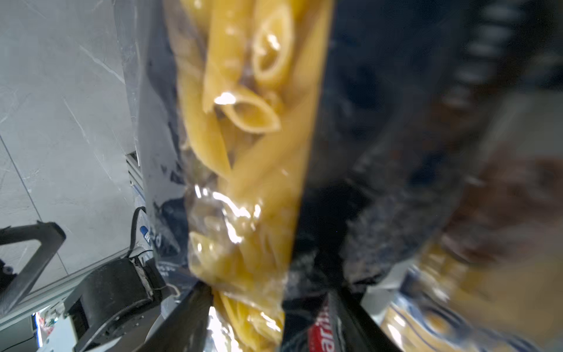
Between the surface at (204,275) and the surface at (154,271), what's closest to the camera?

surface at (204,275)

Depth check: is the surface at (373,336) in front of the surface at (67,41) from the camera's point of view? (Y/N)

Y.

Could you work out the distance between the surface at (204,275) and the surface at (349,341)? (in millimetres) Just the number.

58

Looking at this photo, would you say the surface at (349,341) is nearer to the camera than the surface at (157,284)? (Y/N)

Y.

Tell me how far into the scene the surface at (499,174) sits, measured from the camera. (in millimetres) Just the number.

63

